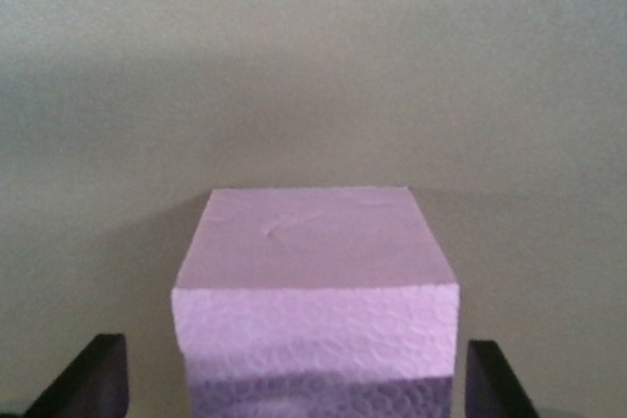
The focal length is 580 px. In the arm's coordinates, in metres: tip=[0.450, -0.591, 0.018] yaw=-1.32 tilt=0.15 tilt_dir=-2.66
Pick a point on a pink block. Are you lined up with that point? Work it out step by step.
Pink block: at (315, 300)
Where the gripper would land: (298, 369)
Error right in the picture ≈ 0.006 m
Error up in the picture ≈ 0.042 m
Picture right, in the arm's axes = (cos(yaw), sin(yaw)) = (cos(-1.32), sin(-1.32)) = (0.248, -0.969)
Picture up, in the arm's axes = (-sin(yaw), cos(yaw)) = (0.969, 0.248)
Move = error right · picture right + error up · picture up = 0.006 · (0.248, -0.969) + 0.042 · (0.969, 0.248) = (0.042, 0.005) m
Target = tip + move = (0.450, -0.591) + (0.042, 0.005) = (0.492, -0.586) m
Distance to move = √(0.042² + 0.005²) = 0.042 m
Lined up (within 0.02 m)? 0.042 ≥ 0.02, so no
